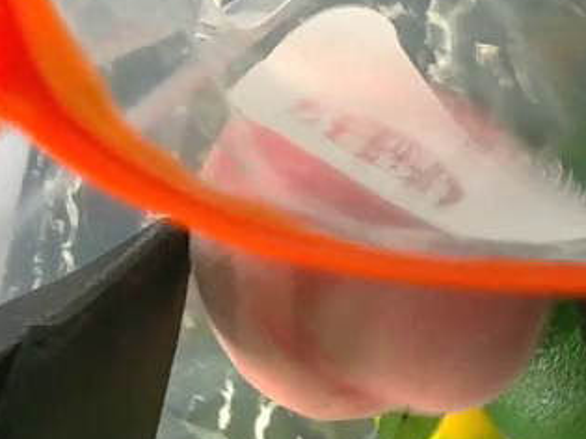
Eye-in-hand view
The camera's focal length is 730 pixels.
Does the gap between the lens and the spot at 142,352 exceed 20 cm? no
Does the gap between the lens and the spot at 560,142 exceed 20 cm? yes
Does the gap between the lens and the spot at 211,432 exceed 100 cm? no
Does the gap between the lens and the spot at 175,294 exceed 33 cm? no
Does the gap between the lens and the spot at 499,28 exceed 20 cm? yes
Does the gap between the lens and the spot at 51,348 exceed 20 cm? no
